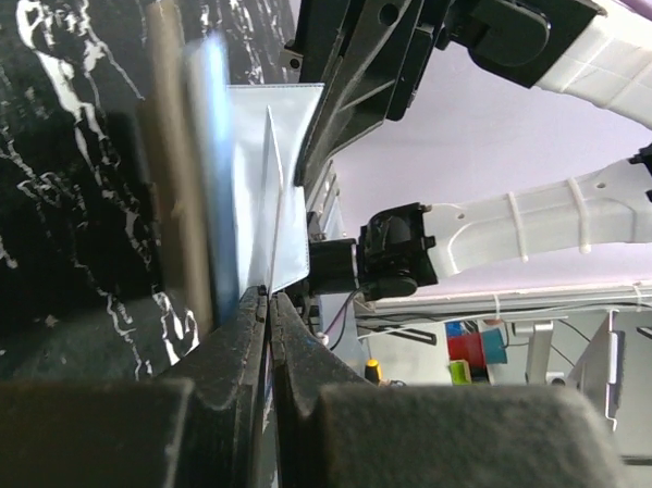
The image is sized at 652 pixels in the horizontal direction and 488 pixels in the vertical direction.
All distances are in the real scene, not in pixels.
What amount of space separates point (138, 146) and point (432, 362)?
9.247 ft

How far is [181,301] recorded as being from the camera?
0.917 feet

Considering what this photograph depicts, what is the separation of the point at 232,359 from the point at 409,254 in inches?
16.16

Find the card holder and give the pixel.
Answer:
(172, 162)

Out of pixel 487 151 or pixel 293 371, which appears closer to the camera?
pixel 293 371

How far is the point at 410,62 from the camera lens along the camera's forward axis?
24.5 cm

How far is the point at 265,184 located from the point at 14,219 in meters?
0.10

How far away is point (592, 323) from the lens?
915 mm

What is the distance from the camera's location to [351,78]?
0.21 meters

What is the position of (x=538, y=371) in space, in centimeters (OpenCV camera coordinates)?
(39.9, 24.1, 93.5)

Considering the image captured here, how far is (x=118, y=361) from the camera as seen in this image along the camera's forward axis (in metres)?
0.21

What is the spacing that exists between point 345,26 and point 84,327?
6.98 inches

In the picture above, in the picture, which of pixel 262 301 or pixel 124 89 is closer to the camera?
pixel 262 301

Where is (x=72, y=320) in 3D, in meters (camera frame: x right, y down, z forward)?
(-0.108, 0.032, 0.189)

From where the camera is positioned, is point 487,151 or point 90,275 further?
point 487,151

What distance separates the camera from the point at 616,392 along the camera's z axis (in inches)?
29.44

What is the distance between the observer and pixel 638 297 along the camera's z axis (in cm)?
80.5

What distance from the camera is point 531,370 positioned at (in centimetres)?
94.0
